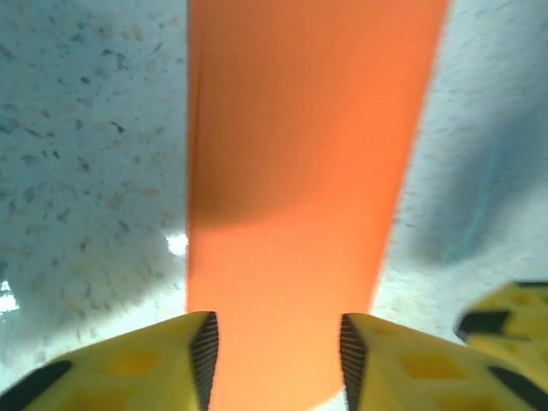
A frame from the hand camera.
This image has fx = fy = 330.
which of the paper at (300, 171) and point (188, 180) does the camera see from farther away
paper at (300, 171)

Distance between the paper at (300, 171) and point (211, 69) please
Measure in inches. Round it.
2

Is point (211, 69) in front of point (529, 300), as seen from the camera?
Yes.

